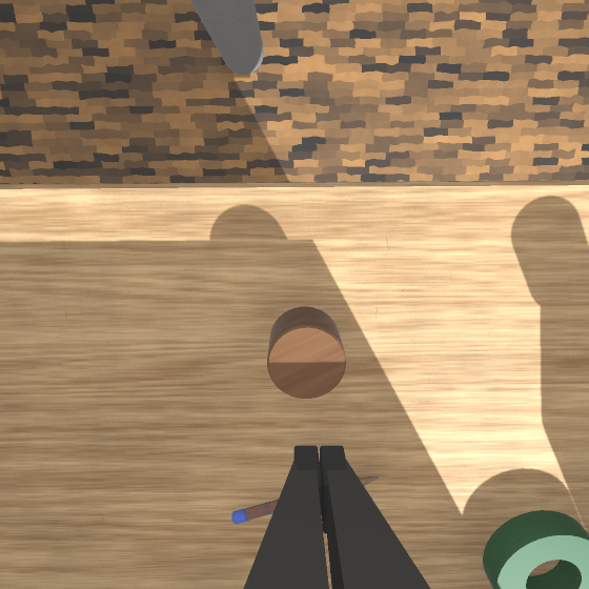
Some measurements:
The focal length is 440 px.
[request] Is the camera closer to the spot at column 586, row 440 than to the cylinder at column 305, row 353? (yes/no)
[reply] no
[request] How far does the spot at column 196, row 129 lie from the point of view of this shot (cm)? Round it. Leave out the unit.
[reply] 99
[request] nearer the camera? the spot at column 54, row 248 or the spot at column 554, row 95
[reply] spot at column 54, row 248
[request] What distance separates the spot at column 31, row 523 from the camera (cm)? Round it. Leave out the unit.
[reply] 26
